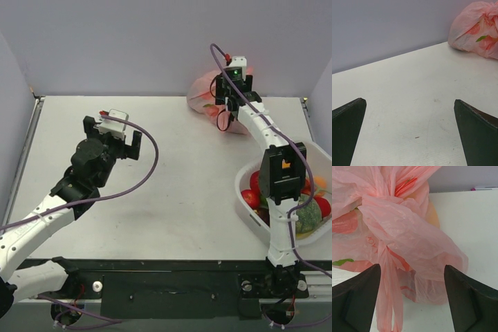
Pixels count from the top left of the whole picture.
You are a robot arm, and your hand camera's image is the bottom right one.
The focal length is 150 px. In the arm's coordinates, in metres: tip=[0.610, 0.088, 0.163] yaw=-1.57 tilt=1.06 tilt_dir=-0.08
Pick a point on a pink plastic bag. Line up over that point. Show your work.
Pink plastic bag: pixel (384, 232)
Going straight down, the gripper lands at: (411, 267)
Gap right in the image ≈ -0.027 m
Gap up in the image ≈ 0.028 m
Image right, in the arm's axes = (cos(yaw), sin(yaw)) = (cos(-1.57), sin(-1.57)) = (0.001, -1.000)
Image up, in the arm's axes = (-sin(yaw), cos(yaw)) = (1.000, 0.001)
Move = gap right × image right + gap up × image up = -0.027 × (0.001, -1.000) + 0.028 × (1.000, 0.001) = (0.028, 0.027) m
Target = tip + move = (0.610, 0.088) + (0.028, 0.027) = (0.638, 0.115) m
Length of the move = √(0.028² + 0.027²) = 0.039 m
Already lined up (within 0.02 m)? 0.039 ≥ 0.02, so no
